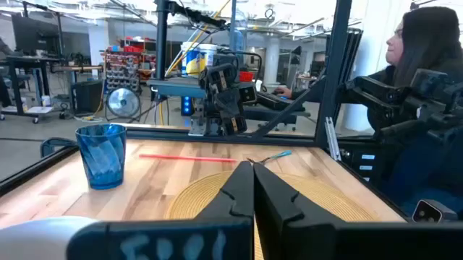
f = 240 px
### side-to-side offset of the blue translucent cup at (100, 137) from fingertips
For the blue translucent cup: 224 millimetres left.

### how much further forward from the jaw tips to the blue translucent cup
249 millimetres.

